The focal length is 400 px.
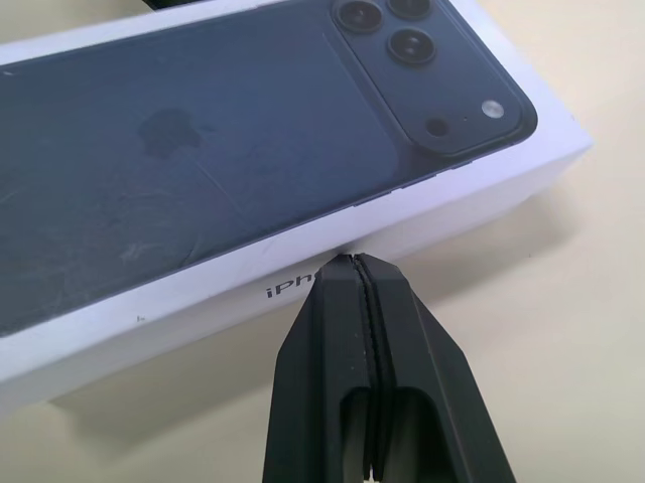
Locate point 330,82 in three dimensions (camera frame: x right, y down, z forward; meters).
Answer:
(0.003, -0.043, 0.106)

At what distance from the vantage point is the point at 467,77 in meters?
0.110

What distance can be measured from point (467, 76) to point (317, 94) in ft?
0.139

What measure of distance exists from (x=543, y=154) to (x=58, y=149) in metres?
0.123

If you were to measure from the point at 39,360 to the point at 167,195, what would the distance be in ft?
0.137

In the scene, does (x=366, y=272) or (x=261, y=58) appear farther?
(x=261, y=58)

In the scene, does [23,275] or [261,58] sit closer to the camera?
[23,275]

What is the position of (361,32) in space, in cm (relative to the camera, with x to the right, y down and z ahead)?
(1.3, -6.0, 11.4)

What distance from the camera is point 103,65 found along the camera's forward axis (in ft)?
0.342

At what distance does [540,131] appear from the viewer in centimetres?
10.7

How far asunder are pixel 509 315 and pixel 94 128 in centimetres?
13.5

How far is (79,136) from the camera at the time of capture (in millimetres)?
96

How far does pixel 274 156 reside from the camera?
0.096 m

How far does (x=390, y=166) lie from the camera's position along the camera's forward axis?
9.7 cm

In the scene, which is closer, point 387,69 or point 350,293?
point 350,293

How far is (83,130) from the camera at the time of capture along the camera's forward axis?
0.318ft

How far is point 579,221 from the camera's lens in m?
0.146

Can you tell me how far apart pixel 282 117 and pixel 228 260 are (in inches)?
1.58

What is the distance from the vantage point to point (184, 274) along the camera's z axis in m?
0.084

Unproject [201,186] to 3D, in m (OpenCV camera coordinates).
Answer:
(-0.027, -0.013, 0.093)

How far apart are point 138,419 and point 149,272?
5.5 centimetres
